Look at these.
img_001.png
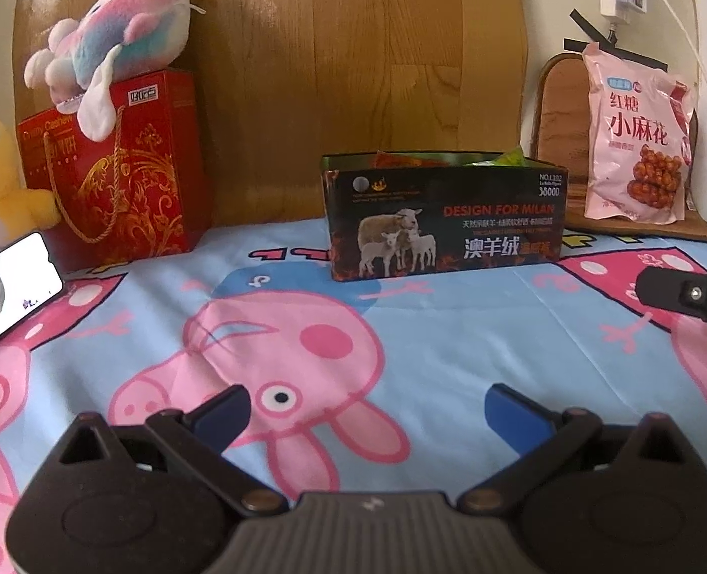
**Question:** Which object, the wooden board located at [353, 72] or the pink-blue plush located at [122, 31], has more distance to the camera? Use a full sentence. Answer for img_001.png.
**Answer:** Out of the wooden board located at [353, 72] and the pink-blue plush located at [122, 31], the one further from the camera is the wooden board.

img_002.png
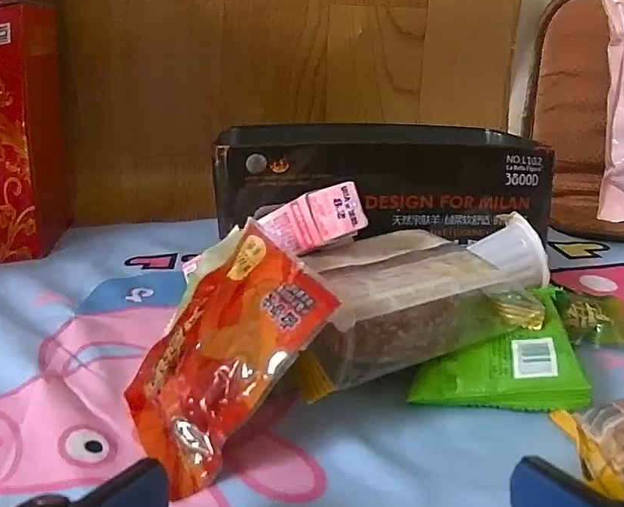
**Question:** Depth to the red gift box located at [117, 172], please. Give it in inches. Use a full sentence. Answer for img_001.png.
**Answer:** The depth of the red gift box located at [117, 172] is 12.1 in.

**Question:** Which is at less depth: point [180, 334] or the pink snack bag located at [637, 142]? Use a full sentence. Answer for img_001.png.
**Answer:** Checking point [180, 334] against the pink snack bag located at [637, 142], the one with less depth is point [180, 334].

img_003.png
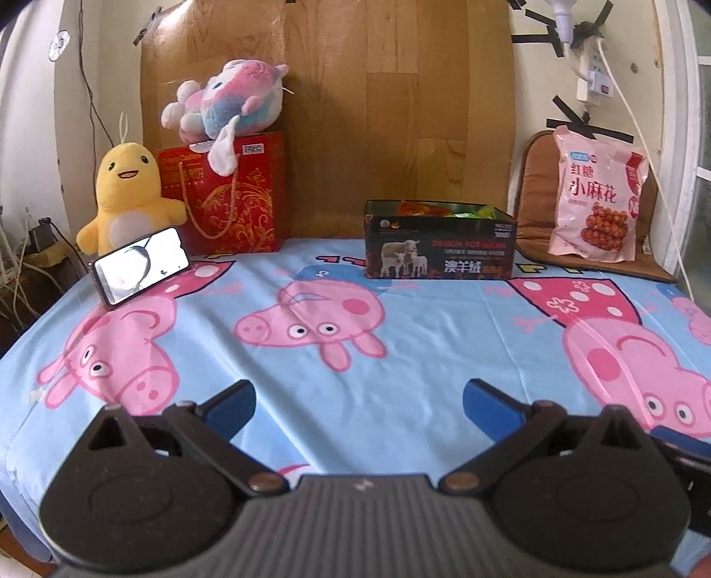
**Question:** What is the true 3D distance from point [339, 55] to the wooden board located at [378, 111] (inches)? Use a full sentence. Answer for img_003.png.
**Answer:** Point [339, 55] and the wooden board located at [378, 111] sit about 5.2 in from each other.

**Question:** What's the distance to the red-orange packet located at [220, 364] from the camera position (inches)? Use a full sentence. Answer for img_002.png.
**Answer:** Measured from the camera, the red-orange packet located at [220, 364] is 7.3 in away.

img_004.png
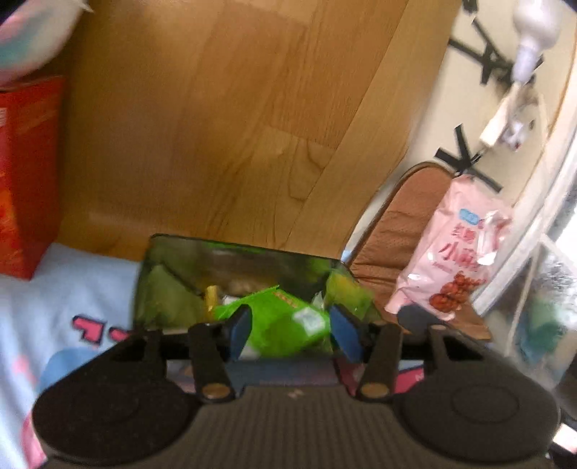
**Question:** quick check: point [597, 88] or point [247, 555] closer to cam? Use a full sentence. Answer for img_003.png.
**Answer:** Of point [597, 88] and point [247, 555], nearest the camera position is point [247, 555].

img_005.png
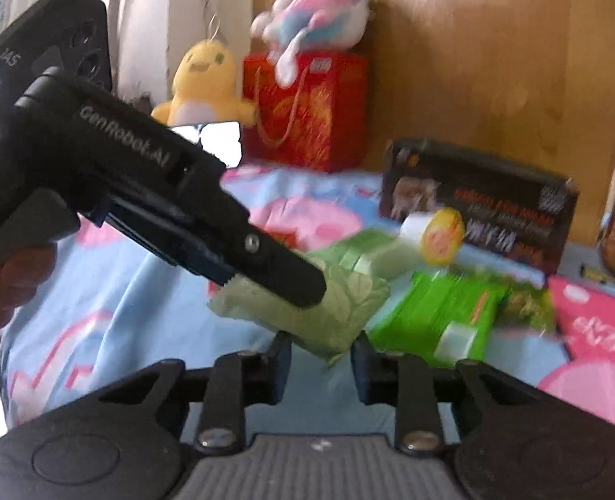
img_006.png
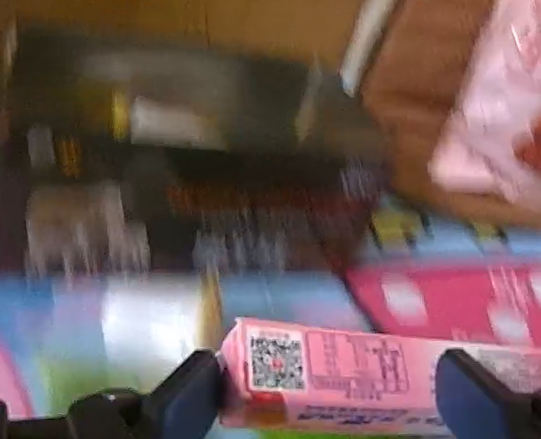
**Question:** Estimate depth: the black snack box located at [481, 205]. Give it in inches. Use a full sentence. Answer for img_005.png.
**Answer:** The depth at the black snack box located at [481, 205] is 11.7 in.

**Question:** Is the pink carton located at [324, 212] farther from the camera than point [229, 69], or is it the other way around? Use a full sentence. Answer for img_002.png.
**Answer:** Given the pink carton located at [324, 212] and point [229, 69], the farther one from the lens is point [229, 69].

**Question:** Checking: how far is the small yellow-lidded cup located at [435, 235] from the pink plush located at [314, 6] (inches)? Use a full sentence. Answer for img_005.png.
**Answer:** The distance from the small yellow-lidded cup located at [435, 235] to the pink plush located at [314, 6] is 15.7 in.

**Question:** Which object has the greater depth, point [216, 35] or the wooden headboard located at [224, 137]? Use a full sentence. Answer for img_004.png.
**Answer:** For point [216, 35] versus the wooden headboard located at [224, 137], the deeper object is the wooden headboard located at [224, 137].

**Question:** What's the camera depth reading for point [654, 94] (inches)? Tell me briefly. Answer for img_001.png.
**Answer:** From the lens, point [654, 94] is about 12.8 in away.

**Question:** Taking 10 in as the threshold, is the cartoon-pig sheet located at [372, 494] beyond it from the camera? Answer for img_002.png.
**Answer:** No

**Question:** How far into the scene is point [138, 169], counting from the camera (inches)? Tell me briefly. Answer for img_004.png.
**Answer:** Along the camera's viewing axis, point [138, 169] is 10.4 in out.

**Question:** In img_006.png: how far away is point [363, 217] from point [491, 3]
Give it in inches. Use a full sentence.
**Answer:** In the real scene, point [491, 3] and point [363, 217] are separated by 10.6 in, point to point.

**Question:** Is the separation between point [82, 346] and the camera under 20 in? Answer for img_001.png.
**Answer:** Yes

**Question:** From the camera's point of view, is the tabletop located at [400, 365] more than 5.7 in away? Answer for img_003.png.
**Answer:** Yes

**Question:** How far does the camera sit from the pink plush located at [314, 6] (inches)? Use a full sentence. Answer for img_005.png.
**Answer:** Along the camera's viewing axis, the pink plush located at [314, 6] is 16.8 in out.

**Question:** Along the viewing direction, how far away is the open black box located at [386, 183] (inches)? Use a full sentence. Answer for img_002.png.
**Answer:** In camera coordinates, the open black box located at [386, 183] has a depth of 12.4 in.

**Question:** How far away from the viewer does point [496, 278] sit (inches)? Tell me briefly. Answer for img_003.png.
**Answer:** In camera coordinates, point [496, 278] has a depth of 16.9 in.

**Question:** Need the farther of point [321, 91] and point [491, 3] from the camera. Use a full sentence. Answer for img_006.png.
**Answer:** Seen from the camera, of point [321, 91] and point [491, 3] the further one is point [491, 3].

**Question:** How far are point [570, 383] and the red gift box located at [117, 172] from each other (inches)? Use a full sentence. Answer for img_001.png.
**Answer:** A string stretched from point [570, 383] to the red gift box located at [117, 172] would measure 16.2 in.

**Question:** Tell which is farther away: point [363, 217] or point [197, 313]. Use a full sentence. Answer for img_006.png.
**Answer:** Seen from the camera, of point [363, 217] and point [197, 313] the further one is point [363, 217].

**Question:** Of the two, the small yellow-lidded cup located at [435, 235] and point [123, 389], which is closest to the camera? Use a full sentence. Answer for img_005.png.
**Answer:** Measured from the camera, the closer of the small yellow-lidded cup located at [435, 235] and point [123, 389] is point [123, 389].

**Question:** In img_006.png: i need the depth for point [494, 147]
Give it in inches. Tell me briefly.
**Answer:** Point [494, 147] lies at roughly 18.9 in from the camera.

